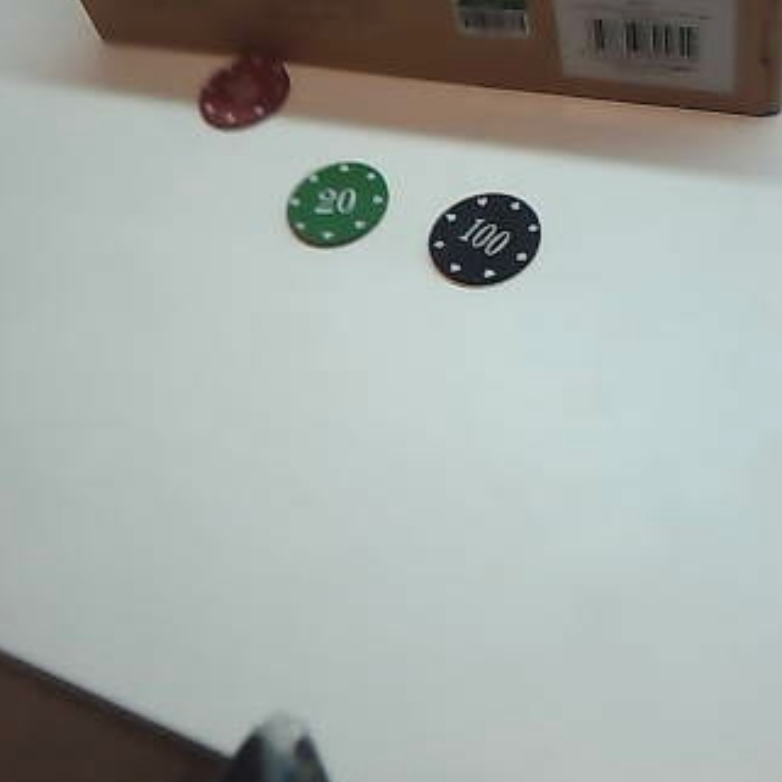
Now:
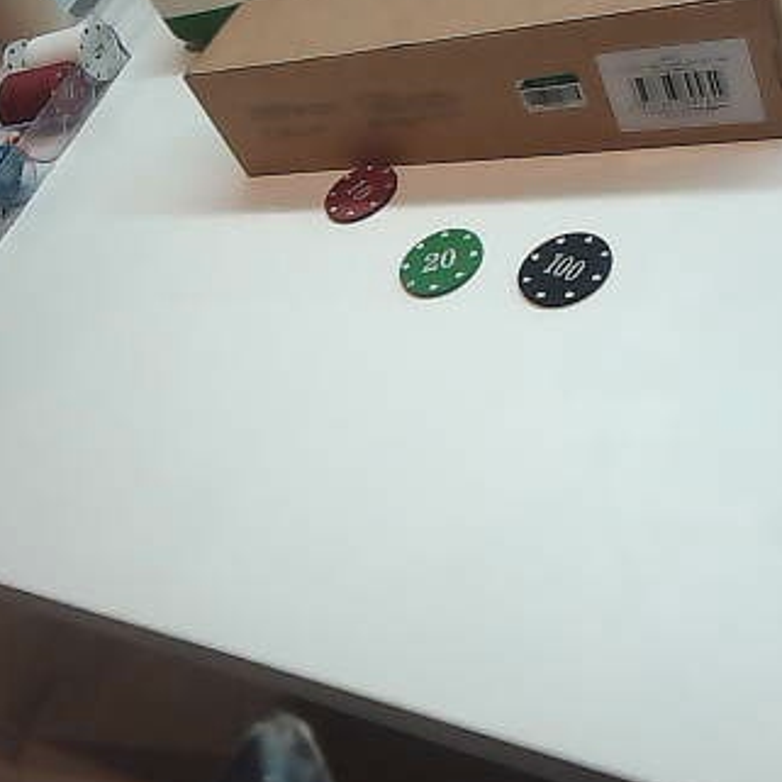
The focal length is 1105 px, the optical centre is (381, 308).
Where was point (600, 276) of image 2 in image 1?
[526, 255]
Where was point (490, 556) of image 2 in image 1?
[377, 598]
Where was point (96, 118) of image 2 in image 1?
out of view
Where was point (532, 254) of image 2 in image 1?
[447, 213]
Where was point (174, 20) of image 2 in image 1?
out of view
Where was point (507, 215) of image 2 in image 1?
[421, 156]
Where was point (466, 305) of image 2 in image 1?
[365, 266]
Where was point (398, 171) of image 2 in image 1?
[290, 72]
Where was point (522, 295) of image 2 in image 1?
[433, 265]
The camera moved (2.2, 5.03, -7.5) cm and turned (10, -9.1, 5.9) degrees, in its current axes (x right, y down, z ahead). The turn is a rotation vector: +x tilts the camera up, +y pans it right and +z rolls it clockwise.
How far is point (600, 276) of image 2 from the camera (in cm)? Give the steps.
Match in image 1: (526, 255)
Lens distortion: small
Corrected for the turn = (526, 255) rotated by (-10, 9.1, -5.9) degrees = (715, 426)
Shift in y = 426 - 276 = 150 px
Pixels from centre = 426 - 308 = 118 px
Depth = (focal length * move down - pixels from centre * move ahead) / shift = (1105 * 5.03 - 118 * (-7.5)) / 150 = (5558.15 - (-885)) / 150 = 6443.15 / 150 = 43.0 cm
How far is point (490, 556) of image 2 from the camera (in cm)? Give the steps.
Match in image 1: (377, 598)
Lens distortion: small
Corrected for the turn = (377, 598) rotated by (-10, 9.1, -5.9) degrees = (603, 812)
Shift in y = 812 - 556 = 256 px
Pixels from centre = 812 - 308 = 504 px
Depth = (focal length * move down - pixels from centre * move ahead) / shift = (1105 * 5.03 - 504 * (-7.5)) / 256 = (5558.15 - (-3780)) / 256 = 9338.15 / 256 = 36.5 cm
